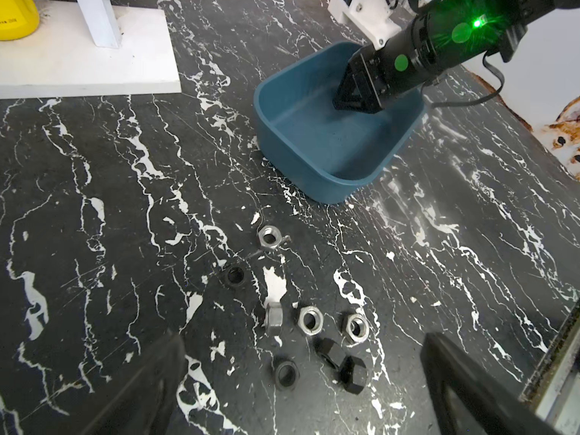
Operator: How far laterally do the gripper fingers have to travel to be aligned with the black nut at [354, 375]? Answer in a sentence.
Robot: The lateral offset of the black nut at [354, 375] from the gripper fingertips is 4.2 cm right.
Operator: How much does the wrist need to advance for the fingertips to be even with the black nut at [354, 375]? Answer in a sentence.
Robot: The approach depth from the fingertips to the black nut at [354, 375] is about 6.7 cm.
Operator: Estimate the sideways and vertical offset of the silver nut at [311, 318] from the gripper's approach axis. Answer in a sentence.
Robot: It's 0.6 cm right and 11.9 cm down in the gripper's frame.
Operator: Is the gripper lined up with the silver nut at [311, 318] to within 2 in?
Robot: no
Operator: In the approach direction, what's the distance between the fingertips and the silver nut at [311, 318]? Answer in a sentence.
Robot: Ignoring sideways offset, the silver nut at [311, 318] is ahead of the fingertips along the approach axis by 11.1 cm.
